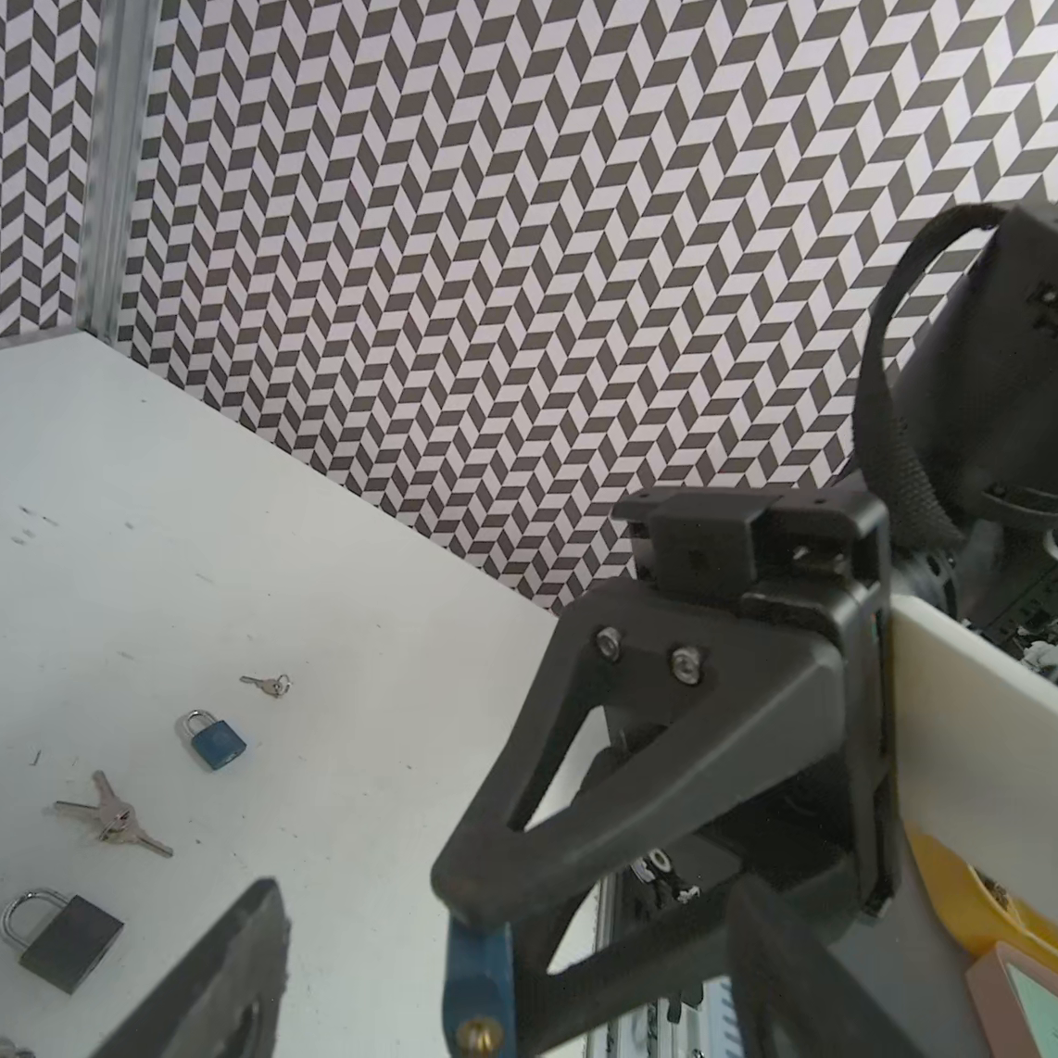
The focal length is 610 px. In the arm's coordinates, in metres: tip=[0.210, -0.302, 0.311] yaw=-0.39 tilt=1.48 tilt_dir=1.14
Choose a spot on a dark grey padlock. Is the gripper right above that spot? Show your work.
Dark grey padlock: pixel (73, 939)
Going straight down, the gripper lands at: (458, 970)
Offset right in the picture: about -0.099 m
Offset up in the picture: about 0.112 m
Picture right, in the arm's axes = (cos(yaw), sin(yaw)) = (cos(-0.39), sin(-0.39)) = (0.925, -0.380)
Picture up, in the arm's axes = (-sin(yaw), cos(yaw)) = (0.380, 0.925)
Move = offset right * picture right + offset up * picture up = -0.099 * (0.925, -0.380) + 0.112 * (0.380, 0.925) = (-0.049, 0.141) m
Target = tip + move = (0.210, -0.302) + (-0.049, 0.141) = (0.161, -0.161) m
Distance to move = sqrt((-0.049)^2 + 0.141^2) = 0.149 m
Lined up (within 0.02 m)? 0.149 >= 0.02, so no
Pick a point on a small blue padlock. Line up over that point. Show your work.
Small blue padlock: pixel (216, 743)
Going straight down, the gripper lands at: (458, 970)
Offset right in the picture: about -0.075 m
Offset up in the picture: about 0.233 m
Picture right, in the arm's axes = (cos(yaw), sin(yaw)) = (cos(-0.39), sin(-0.39)) = (0.925, -0.380)
Picture up, in the arm's axes = (-sin(yaw), cos(yaw)) = (0.380, 0.925)
Move = offset right * picture right + offset up * picture up = -0.075 * (0.925, -0.380) + 0.233 * (0.380, 0.925) = (0.019, 0.244) m
Target = tip + move = (0.210, -0.302) + (0.019, 0.244) = (0.229, -0.058) m
Distance to move = sqrt(0.019^2 + 0.244^2) = 0.245 m
Lined up to begin with (within 0.02 m)? 0.245 >= 0.02, so no
